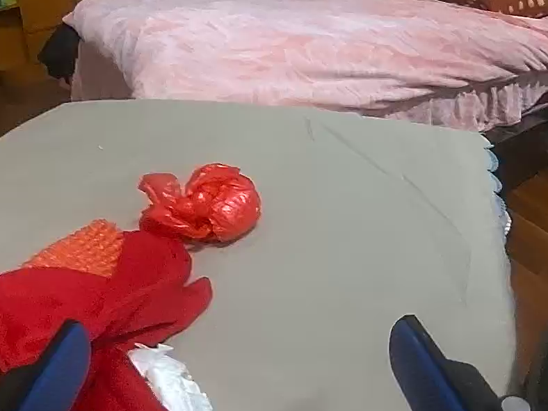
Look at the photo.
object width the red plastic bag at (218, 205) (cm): 5.0
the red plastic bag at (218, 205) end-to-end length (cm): 7.3
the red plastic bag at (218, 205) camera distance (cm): 27.8
